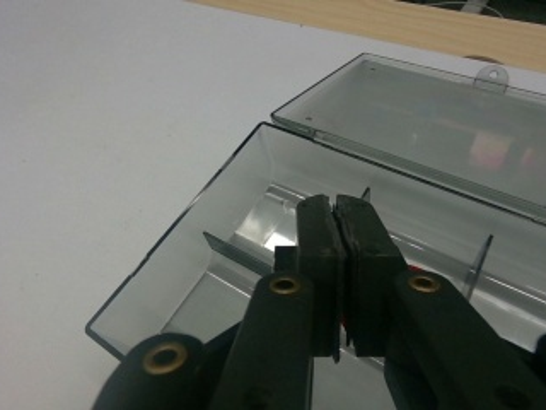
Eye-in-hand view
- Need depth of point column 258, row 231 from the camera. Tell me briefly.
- From where the picture was taken, point column 258, row 231 is about 0.207 m away.
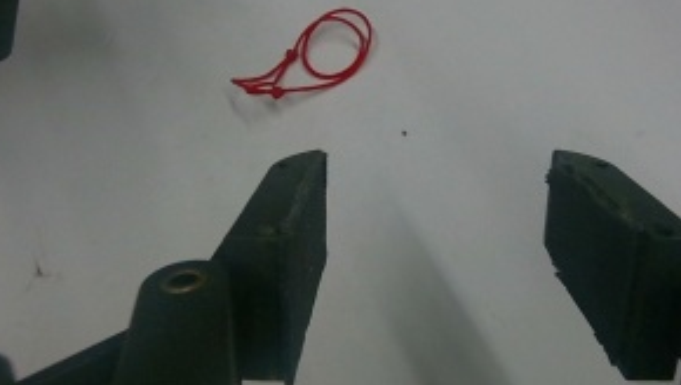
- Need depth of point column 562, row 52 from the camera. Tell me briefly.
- From where the picture was taken, point column 562, row 52 is about 0.176 m away.
